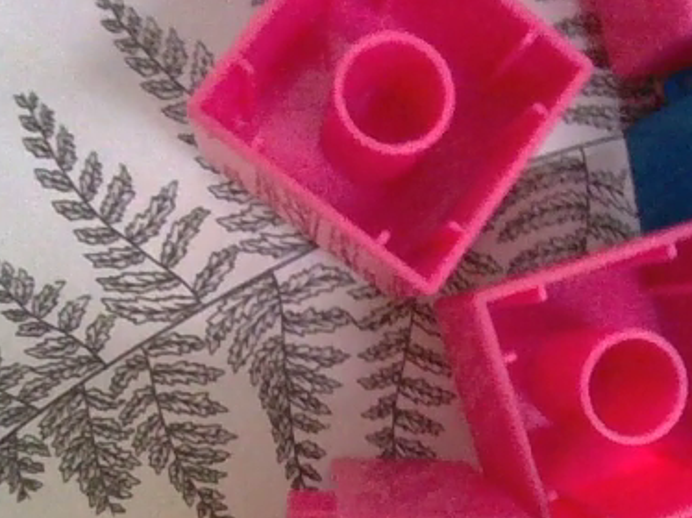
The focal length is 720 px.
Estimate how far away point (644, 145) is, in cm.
9.9
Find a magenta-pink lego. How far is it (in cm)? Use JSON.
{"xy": [391, 91], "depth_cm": 8.6}
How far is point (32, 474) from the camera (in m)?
0.092
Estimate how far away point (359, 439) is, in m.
0.099
